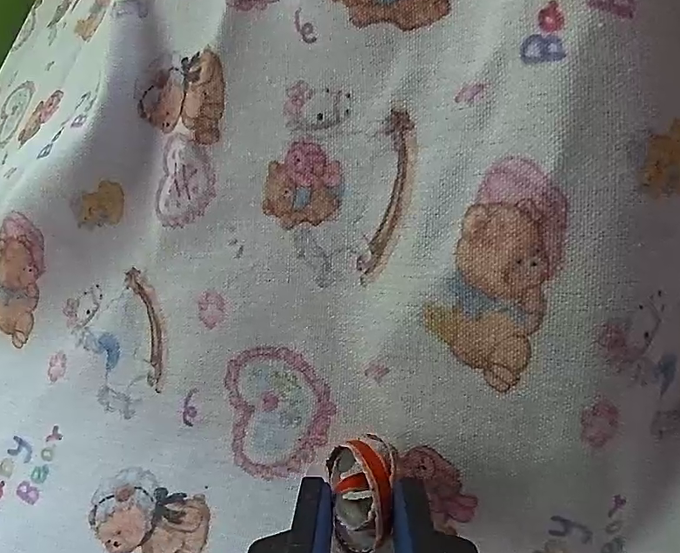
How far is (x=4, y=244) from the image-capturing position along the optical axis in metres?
0.164

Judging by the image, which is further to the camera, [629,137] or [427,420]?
[427,420]

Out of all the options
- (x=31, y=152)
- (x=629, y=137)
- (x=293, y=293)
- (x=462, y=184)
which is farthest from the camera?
(x=31, y=152)

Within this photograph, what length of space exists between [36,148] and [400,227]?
13.9 centimetres

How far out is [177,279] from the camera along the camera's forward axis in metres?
0.156

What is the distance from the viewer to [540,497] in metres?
0.112

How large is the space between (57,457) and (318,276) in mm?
99

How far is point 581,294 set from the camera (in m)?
0.099

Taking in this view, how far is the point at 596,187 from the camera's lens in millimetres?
94

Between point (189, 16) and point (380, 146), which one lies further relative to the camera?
point (189, 16)

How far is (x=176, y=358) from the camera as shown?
0.503 feet

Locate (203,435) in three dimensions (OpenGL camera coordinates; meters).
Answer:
(-0.039, -0.044, -0.145)

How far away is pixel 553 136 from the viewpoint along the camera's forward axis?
3.74 inches

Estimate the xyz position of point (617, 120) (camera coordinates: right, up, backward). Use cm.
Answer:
(5.2, 3.2, -9.0)

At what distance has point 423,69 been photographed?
0.116 m

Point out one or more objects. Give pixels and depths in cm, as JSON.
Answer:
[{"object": "small crumpled wrapper", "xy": [360, 496], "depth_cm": 11.6}]

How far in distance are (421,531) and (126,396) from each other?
103 mm

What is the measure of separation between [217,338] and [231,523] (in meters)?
0.052
